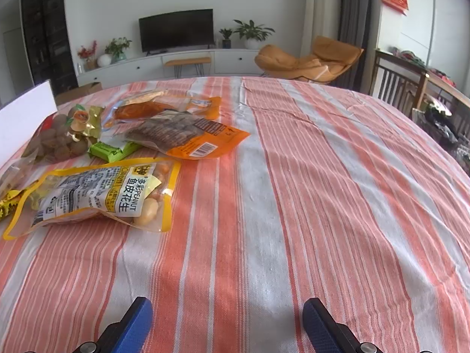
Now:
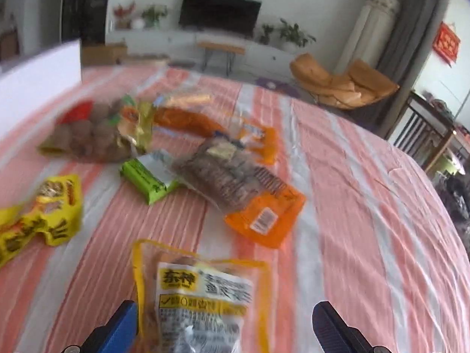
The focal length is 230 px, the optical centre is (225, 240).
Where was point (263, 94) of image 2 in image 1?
[215, 79]
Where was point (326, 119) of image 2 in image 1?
[278, 83]
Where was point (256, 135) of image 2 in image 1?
[203, 105]
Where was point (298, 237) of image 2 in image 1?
[240, 157]
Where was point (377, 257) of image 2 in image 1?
[335, 161]
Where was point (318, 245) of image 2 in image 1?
[263, 159]
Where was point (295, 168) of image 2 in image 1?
[238, 116]
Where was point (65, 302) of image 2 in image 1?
[43, 243]
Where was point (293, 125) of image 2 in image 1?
[241, 93]
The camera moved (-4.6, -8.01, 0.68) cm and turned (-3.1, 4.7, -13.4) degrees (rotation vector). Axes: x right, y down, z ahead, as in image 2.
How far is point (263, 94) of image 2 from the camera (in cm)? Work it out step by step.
In image 1: (215, 79)
Lens distortion: too large to triangulate
Depth by eye ≈ 38.2 cm
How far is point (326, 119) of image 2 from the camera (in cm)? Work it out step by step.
In image 1: (278, 83)
Lens distortion: too large to triangulate
Depth by eye ≈ 38.2 cm
